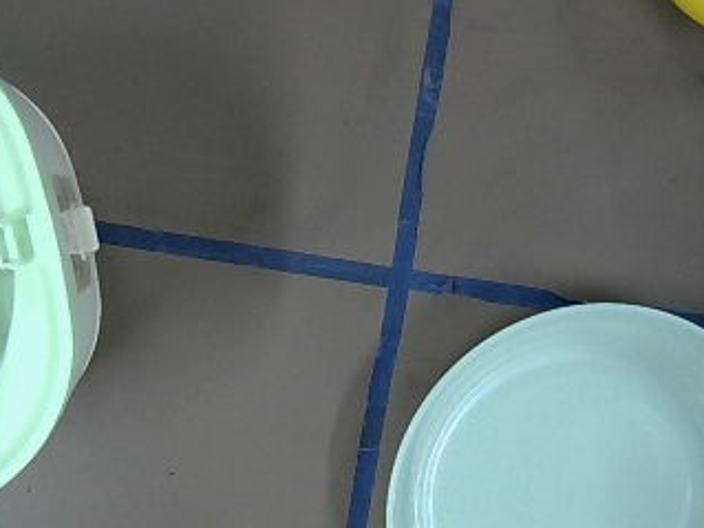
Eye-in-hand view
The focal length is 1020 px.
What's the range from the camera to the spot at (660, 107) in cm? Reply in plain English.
The depth is 50.7 cm.
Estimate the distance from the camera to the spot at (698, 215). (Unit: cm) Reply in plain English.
51.4 cm from the camera.
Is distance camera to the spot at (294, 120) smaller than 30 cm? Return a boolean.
false
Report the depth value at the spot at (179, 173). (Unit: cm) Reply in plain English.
Maybe 47.9 cm.
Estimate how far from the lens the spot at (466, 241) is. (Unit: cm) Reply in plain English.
Roughly 50.0 cm.
